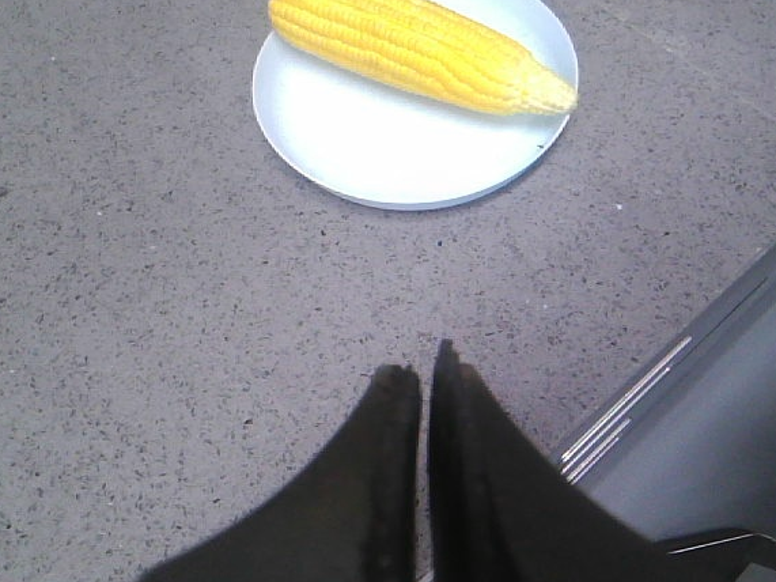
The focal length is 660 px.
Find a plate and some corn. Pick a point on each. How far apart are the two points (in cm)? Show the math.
Plate: pixel (379, 146), depth ≈ 37.0 cm
Corn: pixel (334, 11), depth ≈ 35.7 cm
Offset across the image ≈ 7.3 cm
Depth offset = 37.0 - 35.7 = 1.3 cm
Straight-line distance = √(offset across the image² + depth offset²) = √(7.3² + 1.3²) = 7.4 cm
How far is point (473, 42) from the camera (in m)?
0.342
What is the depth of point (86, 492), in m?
0.286
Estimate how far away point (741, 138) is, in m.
0.364
